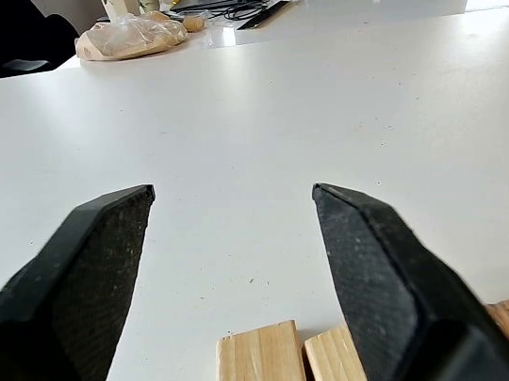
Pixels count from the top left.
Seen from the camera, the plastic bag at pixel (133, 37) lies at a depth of 57.4 centimeters.
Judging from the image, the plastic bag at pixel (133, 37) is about 23.6 centimeters long.
